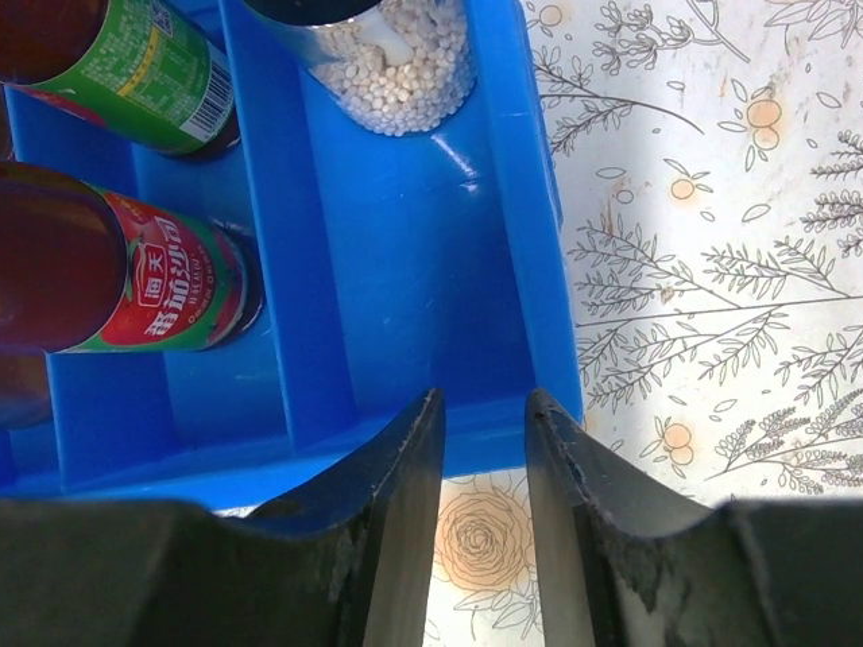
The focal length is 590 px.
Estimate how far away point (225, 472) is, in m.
0.196
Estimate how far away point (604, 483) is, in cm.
8.6
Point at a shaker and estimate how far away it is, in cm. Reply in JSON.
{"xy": [383, 50], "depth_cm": 18.3}
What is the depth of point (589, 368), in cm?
23.3
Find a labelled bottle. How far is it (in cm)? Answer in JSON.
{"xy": [58, 268], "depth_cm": 14.9}
